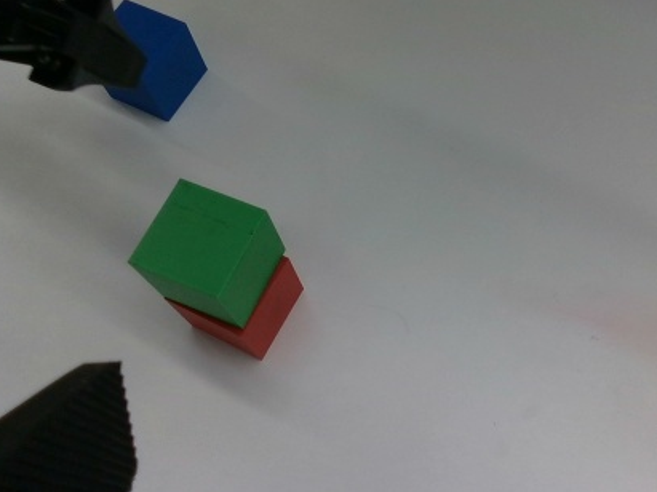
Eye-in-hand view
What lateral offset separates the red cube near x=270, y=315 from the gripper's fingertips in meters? Left: 0.070m
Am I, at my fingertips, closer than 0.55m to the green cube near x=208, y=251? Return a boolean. True
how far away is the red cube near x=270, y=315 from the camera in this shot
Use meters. 0.397m
